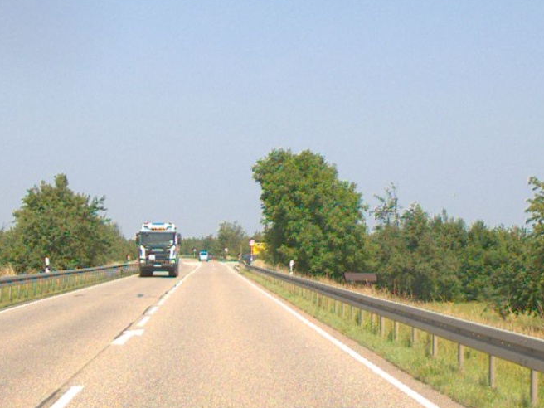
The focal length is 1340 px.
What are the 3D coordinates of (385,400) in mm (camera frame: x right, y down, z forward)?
(1207, 1996, 14276)

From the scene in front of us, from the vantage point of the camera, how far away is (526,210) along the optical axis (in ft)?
237

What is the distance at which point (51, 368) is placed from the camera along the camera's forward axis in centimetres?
1760

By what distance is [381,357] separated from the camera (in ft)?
67.3

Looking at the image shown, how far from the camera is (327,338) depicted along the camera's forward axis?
81.5ft

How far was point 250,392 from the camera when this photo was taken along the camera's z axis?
14786 millimetres

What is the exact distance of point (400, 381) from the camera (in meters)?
16.5

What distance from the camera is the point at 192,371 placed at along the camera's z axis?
1748 centimetres

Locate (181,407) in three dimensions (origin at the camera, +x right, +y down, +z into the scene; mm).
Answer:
(-907, 1945, 13342)

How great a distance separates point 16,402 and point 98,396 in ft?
3.04

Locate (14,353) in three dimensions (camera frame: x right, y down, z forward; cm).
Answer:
(-394, 219, 2037)

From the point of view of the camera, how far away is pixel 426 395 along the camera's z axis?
1479cm

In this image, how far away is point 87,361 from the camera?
18.5m
